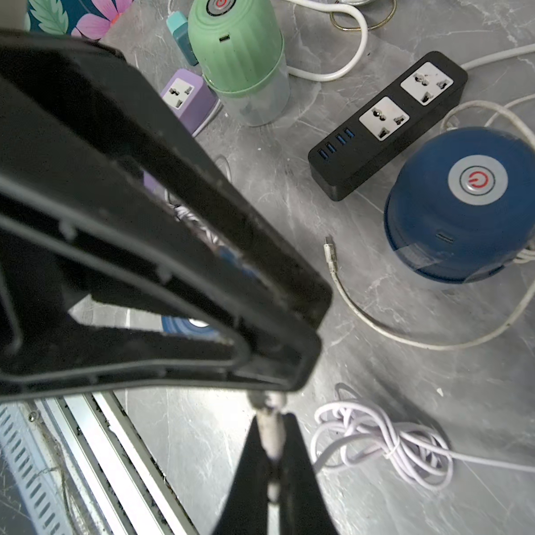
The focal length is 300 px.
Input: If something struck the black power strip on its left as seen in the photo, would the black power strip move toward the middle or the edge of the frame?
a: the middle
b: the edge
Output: b
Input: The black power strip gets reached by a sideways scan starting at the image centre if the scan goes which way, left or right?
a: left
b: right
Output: b
